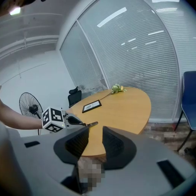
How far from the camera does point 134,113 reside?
29.2 centimetres

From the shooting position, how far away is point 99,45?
0.740m

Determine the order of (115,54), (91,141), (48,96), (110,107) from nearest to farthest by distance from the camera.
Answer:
(91,141), (110,107), (115,54), (48,96)

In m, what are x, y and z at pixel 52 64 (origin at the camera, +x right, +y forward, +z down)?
(-1.417, 1.352, -1.054)

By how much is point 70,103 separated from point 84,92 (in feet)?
1.707

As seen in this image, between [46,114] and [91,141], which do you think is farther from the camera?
[91,141]

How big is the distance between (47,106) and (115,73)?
1.875 meters

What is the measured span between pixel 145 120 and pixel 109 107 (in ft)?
0.911

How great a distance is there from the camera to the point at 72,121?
0.959 ft

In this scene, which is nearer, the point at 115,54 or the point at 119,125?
the point at 119,125

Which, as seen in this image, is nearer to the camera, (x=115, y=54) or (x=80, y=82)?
(x=115, y=54)

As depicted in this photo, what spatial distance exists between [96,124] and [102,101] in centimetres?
32.9

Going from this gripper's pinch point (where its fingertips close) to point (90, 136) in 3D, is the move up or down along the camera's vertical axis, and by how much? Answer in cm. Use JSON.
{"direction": "down", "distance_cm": 14.5}

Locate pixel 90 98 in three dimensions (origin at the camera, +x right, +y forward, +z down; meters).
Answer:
(-0.120, 0.924, 0.003)

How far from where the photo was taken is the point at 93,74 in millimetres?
1127

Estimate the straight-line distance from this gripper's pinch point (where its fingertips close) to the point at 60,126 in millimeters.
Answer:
146

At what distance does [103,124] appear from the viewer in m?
0.310

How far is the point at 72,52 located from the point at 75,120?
1.587 meters

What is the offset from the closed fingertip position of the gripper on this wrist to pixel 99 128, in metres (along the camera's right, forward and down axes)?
(0.018, 0.192, 0.115)

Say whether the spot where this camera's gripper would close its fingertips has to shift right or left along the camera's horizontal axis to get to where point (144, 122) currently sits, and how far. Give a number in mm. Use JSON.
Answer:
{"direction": "right", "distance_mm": 223}

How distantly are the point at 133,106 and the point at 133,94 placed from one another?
0.610 ft

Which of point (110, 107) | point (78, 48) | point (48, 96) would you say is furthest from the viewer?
point (48, 96)

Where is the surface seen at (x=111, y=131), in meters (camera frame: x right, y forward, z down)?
(0.021, 0.083, 0.053)

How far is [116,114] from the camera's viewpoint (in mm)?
351

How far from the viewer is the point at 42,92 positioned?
4.084ft

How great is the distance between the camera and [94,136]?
0.832 feet

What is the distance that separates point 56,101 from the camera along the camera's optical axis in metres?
1.470
